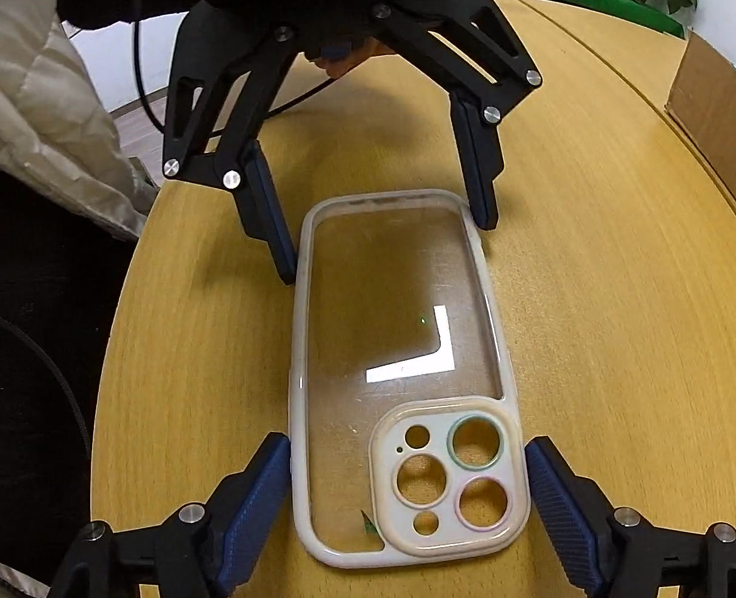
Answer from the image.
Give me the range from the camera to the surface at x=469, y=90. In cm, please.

about 13.6 centimetres

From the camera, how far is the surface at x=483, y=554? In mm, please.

about 94 millimetres

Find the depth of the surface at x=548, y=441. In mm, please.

about 98 millimetres

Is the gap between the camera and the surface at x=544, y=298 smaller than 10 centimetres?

no

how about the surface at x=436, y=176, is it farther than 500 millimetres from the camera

no

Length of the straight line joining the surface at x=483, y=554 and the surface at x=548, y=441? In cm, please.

about 4.3 centimetres

